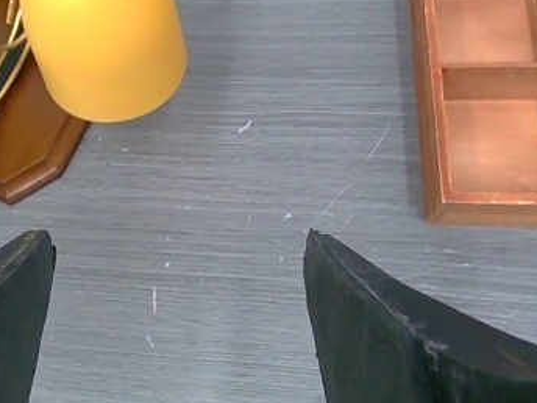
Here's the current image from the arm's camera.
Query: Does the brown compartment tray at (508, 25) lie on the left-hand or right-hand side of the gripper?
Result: Right
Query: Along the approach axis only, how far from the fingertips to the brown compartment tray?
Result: Roughly 27.3 cm
